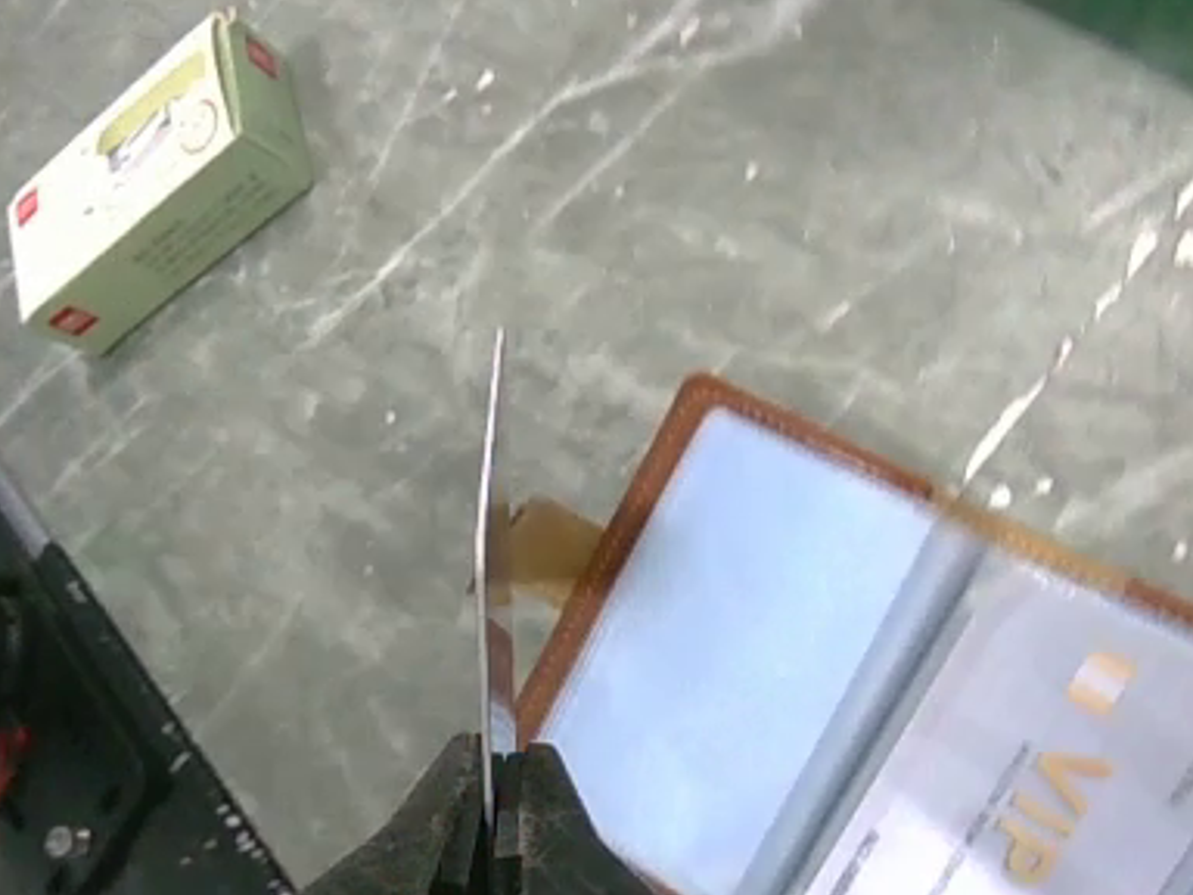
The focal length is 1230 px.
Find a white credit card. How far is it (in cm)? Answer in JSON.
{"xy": [1076, 738], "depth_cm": 22.2}
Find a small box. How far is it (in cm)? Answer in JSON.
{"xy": [194, 160], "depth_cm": 37.2}
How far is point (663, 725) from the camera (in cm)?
26.3
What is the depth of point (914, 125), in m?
0.28
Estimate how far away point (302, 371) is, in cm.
37.7
